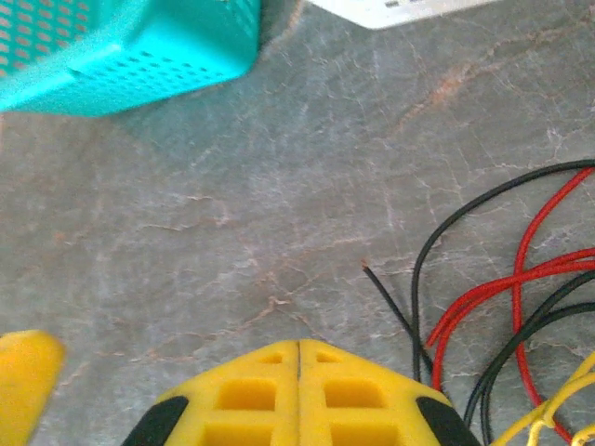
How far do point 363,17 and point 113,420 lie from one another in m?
0.34

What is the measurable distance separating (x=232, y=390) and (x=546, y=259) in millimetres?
144

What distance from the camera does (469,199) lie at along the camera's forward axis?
170mm

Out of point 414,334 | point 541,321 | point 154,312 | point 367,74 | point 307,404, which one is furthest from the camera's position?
point 154,312

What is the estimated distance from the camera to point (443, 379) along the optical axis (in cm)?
16.9

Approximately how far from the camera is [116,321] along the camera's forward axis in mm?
303

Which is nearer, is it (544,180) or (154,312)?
(544,180)

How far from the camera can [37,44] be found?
30.8 centimetres

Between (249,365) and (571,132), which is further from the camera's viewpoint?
(571,132)

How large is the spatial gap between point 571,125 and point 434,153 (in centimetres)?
5.6

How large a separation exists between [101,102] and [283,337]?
0.22 metres

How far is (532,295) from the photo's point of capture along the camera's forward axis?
0.15 meters

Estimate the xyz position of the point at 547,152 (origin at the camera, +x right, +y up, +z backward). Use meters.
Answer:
(0.106, 0.029, -0.156)

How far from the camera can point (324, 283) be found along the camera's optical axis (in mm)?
206

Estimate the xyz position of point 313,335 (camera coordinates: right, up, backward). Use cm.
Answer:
(0.7, -6.6, -20.7)

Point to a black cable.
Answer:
[402,321]

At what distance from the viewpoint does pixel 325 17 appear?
0.22 meters

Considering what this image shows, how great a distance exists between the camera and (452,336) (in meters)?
0.17
